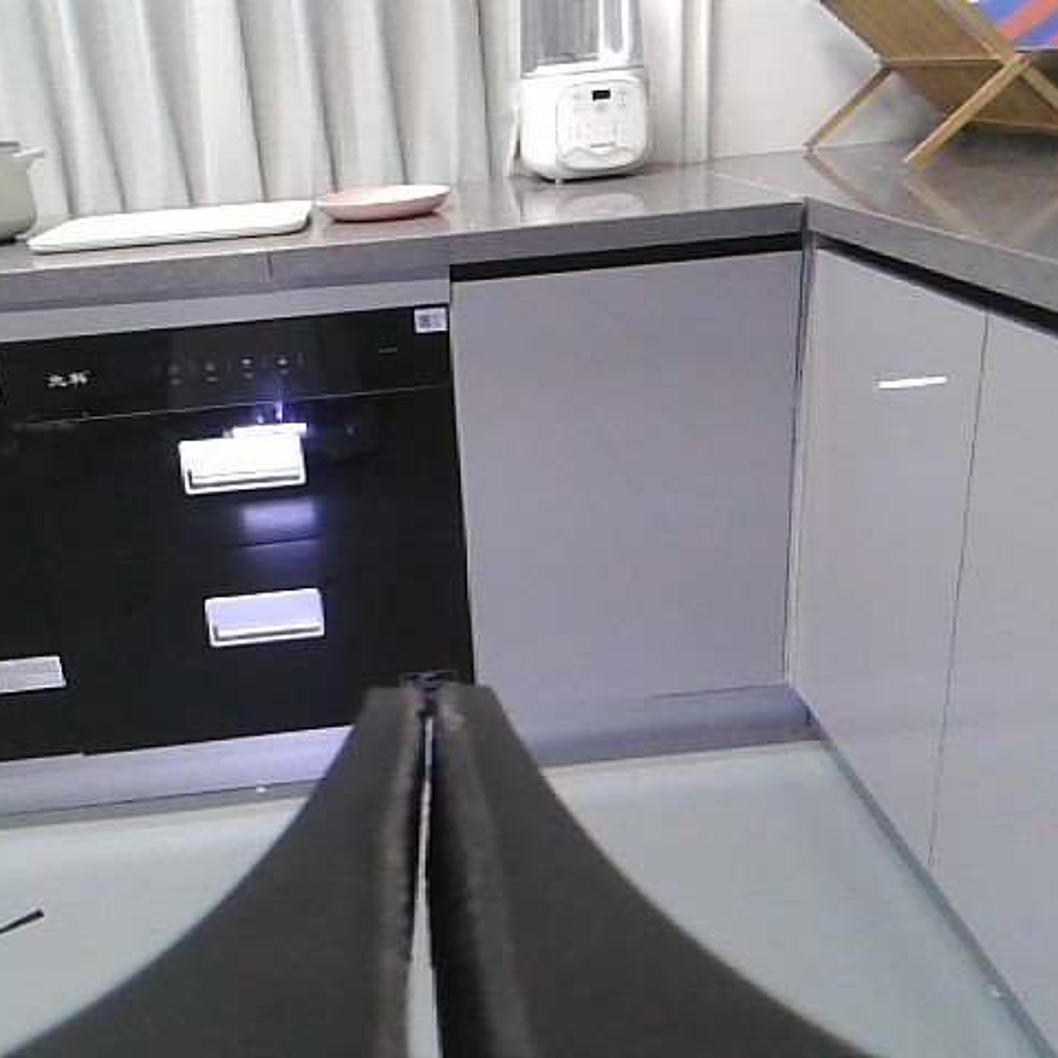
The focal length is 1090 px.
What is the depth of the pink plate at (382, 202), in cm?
164.8
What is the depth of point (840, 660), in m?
1.451
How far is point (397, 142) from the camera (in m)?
1.950
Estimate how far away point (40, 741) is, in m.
1.634
